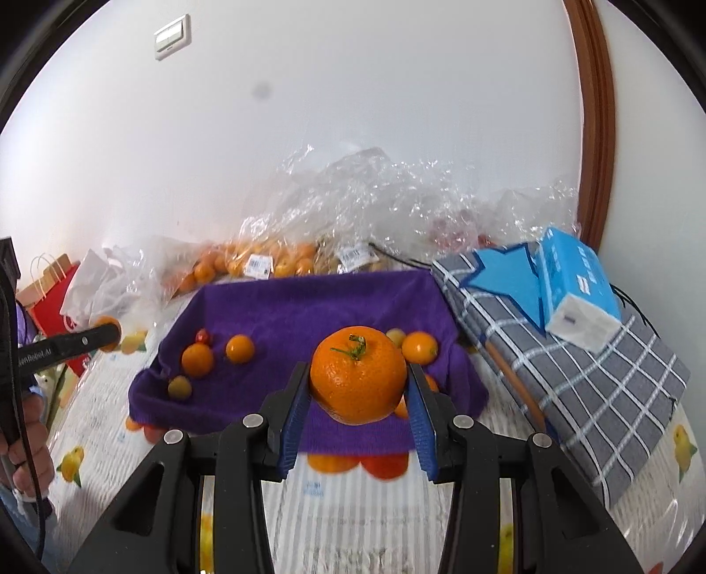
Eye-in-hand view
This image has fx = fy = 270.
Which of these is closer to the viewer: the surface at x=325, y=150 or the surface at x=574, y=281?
The surface at x=574, y=281
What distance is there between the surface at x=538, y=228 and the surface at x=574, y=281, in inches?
8.4 inches
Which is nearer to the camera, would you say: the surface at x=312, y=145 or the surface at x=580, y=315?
The surface at x=580, y=315
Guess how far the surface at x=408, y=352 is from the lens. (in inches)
9.6 inches
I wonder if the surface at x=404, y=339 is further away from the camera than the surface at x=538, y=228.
No
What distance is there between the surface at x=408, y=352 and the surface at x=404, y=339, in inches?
0.8 inches
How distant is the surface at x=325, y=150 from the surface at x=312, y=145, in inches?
1.0 inches
